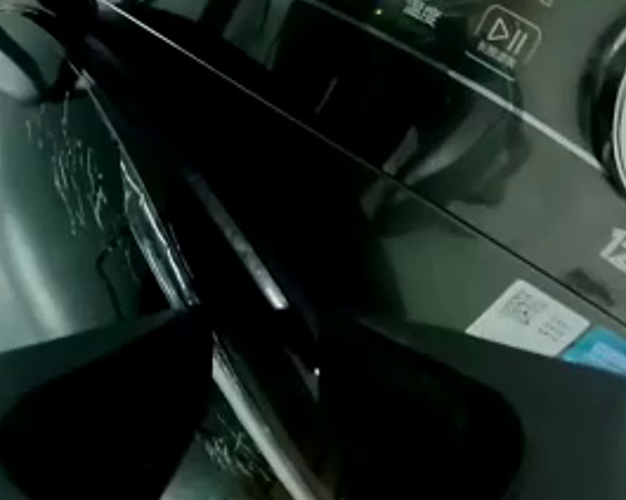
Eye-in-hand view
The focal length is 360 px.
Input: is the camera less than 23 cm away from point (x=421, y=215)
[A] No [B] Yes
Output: B
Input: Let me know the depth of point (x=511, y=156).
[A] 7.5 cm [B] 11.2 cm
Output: B
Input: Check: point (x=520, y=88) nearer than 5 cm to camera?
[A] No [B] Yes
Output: A
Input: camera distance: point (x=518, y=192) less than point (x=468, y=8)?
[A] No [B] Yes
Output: A
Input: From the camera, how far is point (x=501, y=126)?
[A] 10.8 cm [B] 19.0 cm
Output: A
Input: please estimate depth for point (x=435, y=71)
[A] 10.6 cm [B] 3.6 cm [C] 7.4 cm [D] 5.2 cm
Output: A
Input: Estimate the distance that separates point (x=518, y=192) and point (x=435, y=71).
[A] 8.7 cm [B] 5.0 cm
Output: B
